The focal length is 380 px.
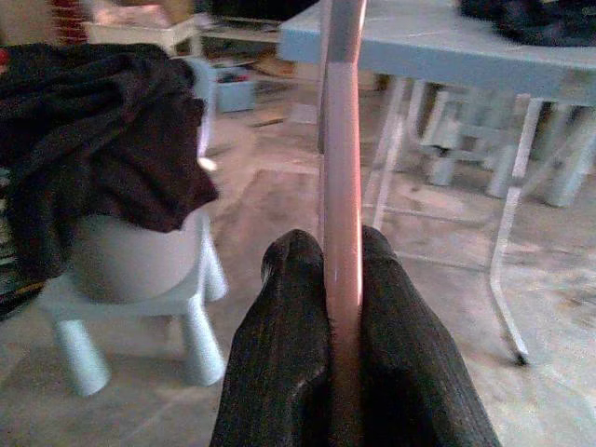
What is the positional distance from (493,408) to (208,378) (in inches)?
25.76

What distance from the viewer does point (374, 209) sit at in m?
1.03

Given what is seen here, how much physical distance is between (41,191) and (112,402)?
62.6cm

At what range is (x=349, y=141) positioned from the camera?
0.07m

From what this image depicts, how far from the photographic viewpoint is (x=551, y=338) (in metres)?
1.02

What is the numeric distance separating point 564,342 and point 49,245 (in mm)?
1205

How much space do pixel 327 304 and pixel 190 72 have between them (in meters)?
0.72

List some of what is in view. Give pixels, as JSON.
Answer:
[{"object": "thin pink hanger", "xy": [340, 141]}]

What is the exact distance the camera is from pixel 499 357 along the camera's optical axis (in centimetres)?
96.2

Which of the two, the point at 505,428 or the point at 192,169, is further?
the point at 505,428

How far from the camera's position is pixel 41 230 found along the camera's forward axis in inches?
17.24

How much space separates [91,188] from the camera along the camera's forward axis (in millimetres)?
450

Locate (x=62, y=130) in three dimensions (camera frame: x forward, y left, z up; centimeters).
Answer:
(42.8, 26.5, 9.9)

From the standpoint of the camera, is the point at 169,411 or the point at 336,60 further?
the point at 169,411

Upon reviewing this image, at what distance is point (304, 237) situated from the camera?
0.09 meters

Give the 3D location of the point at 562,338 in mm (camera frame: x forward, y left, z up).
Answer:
(1018, -726, -328)

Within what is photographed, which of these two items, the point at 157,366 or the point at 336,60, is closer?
the point at 336,60

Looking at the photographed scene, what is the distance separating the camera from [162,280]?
0.69 m
